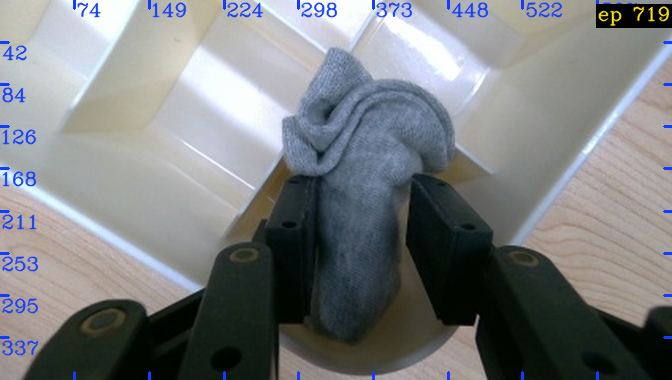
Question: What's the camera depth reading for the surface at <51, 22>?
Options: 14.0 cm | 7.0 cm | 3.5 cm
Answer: 14.0 cm

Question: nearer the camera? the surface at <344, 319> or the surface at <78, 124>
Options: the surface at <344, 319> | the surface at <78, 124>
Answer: the surface at <344, 319>

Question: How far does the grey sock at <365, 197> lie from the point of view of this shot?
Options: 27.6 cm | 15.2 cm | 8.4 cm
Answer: 8.4 cm

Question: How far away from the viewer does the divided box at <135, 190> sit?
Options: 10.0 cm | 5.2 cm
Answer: 10.0 cm

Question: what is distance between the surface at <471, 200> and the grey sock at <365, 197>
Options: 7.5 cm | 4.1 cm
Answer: 4.1 cm

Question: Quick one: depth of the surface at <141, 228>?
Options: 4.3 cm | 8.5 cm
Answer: 8.5 cm

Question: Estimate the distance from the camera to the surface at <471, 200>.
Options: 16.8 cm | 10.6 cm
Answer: 10.6 cm

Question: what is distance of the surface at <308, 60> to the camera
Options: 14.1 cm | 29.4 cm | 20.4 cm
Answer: 14.1 cm

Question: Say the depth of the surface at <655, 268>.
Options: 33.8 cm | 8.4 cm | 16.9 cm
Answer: 16.9 cm

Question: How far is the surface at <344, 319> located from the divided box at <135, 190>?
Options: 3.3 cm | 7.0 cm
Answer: 7.0 cm

